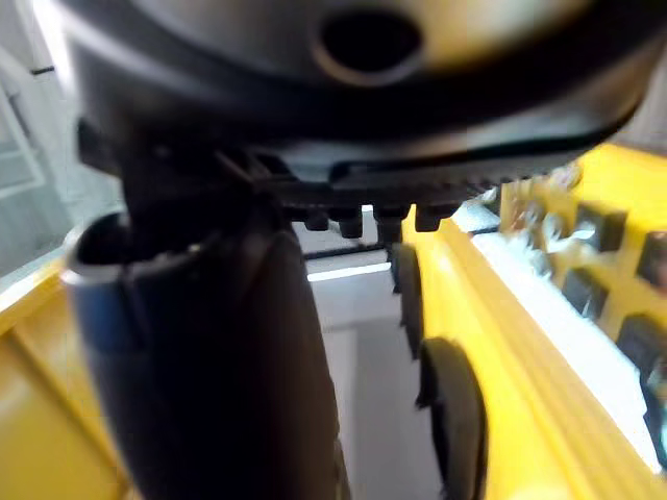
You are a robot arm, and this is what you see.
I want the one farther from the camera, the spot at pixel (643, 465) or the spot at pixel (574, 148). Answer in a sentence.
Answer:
I'd go with the spot at pixel (643, 465).
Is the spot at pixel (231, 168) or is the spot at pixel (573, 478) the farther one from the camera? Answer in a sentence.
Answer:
It's the spot at pixel (573, 478).
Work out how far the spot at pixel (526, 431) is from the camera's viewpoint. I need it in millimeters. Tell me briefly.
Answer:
Close to 164 millimeters.
